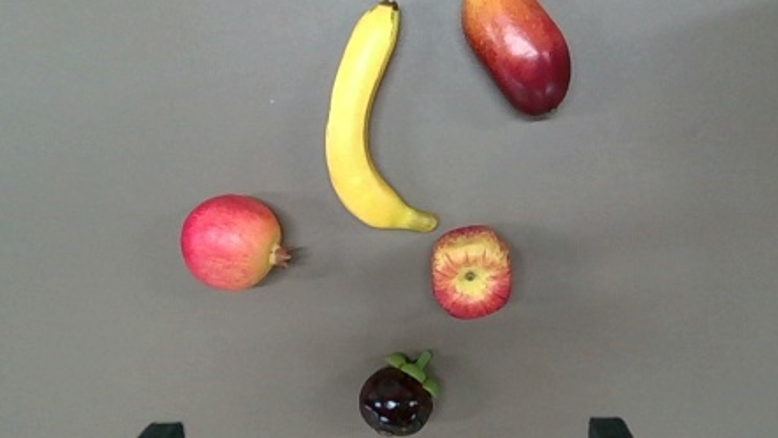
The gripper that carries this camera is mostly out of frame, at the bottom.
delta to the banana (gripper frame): 0.050 meters left, then 0.020 meters up, then 0.394 meters forward
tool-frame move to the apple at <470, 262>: 0.038 meters right, then 0.036 meters down, then 0.367 meters forward
